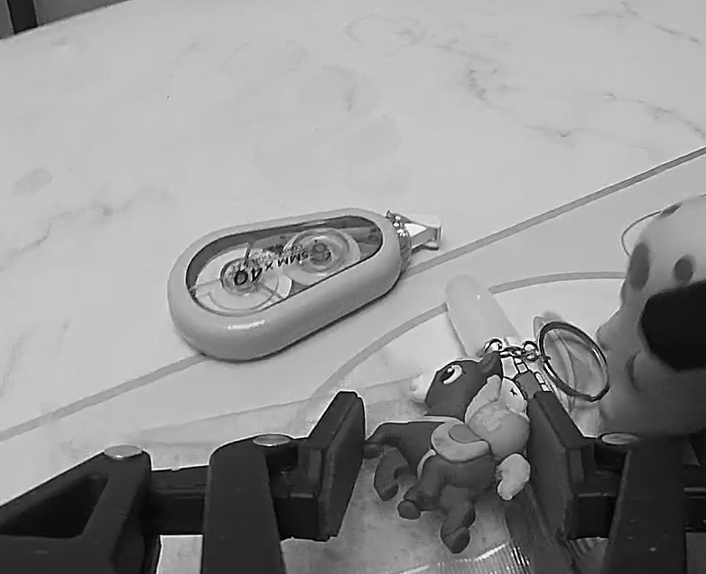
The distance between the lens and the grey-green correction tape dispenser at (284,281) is 21.8 cm.
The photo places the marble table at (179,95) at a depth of 32.2 cm.
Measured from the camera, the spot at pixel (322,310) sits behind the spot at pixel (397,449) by 6.6 cm.
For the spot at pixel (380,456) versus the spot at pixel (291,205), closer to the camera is the spot at pixel (380,456).
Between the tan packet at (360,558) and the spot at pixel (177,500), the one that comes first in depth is the spot at pixel (177,500).
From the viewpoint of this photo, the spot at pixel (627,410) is 16.6 cm away.
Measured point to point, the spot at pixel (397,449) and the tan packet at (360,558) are 2.7 cm apart.
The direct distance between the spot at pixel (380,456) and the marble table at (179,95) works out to 23.5 cm.
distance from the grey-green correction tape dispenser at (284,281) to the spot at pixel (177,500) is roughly 13.0 cm
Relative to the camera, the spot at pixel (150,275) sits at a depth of 24.2 cm.
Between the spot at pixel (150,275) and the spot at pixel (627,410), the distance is 16.9 cm.
